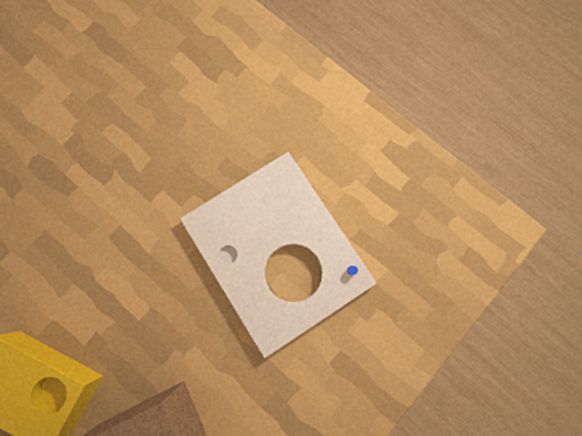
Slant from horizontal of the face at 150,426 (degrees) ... 0
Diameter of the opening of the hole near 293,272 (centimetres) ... 5.2
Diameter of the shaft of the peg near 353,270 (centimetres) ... 0.8
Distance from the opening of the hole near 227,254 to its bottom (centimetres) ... 0.6
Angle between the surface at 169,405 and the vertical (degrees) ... 0
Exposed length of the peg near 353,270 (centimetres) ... 0.9
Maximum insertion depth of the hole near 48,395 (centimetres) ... 1.3
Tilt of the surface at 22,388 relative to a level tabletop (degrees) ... 0
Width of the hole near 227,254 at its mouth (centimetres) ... 1.7
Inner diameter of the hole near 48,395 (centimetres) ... 2.9
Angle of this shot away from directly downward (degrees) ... 9
